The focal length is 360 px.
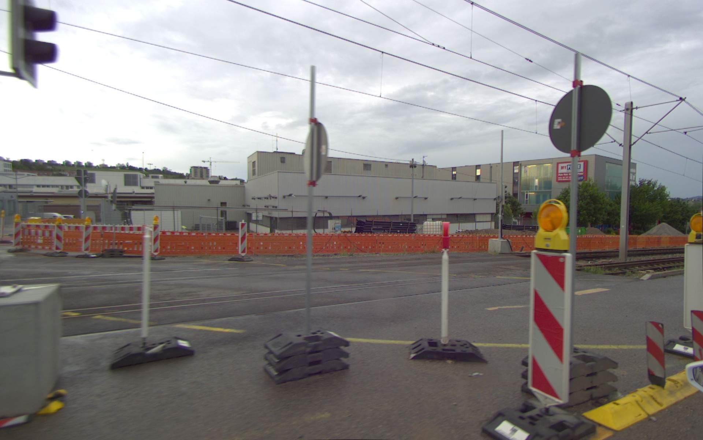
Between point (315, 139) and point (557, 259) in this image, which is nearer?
point (557, 259)

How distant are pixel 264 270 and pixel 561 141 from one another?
8119mm

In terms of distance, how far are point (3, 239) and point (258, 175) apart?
27020mm

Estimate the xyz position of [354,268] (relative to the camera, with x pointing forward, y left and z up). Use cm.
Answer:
(1037, 0, -128)

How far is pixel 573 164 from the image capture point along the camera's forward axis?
316 cm

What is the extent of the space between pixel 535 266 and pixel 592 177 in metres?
68.3

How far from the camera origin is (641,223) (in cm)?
7694

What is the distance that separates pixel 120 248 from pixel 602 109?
18.0m

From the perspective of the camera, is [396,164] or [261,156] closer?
[261,156]

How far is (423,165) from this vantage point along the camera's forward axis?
6624cm

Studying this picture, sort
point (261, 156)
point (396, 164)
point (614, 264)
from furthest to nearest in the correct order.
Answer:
point (396, 164), point (261, 156), point (614, 264)

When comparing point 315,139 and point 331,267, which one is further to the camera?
point 331,267

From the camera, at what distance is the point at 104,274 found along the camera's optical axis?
336 inches

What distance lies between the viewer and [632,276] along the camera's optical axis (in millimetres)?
10321

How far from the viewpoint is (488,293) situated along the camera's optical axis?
7.45m

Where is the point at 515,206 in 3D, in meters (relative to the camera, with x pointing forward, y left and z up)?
(75.25, -33.70, 3.17)

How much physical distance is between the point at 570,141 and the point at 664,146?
103ft

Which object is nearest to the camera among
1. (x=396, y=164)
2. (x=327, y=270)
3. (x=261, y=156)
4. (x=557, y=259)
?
(x=557, y=259)

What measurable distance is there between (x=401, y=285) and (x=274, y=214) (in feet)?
104

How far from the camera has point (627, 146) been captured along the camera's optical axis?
712 inches

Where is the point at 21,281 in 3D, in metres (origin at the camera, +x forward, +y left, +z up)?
(3.33, 3.07, -0.52)

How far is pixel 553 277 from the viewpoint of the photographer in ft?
8.53

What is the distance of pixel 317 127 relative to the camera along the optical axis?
11.6ft
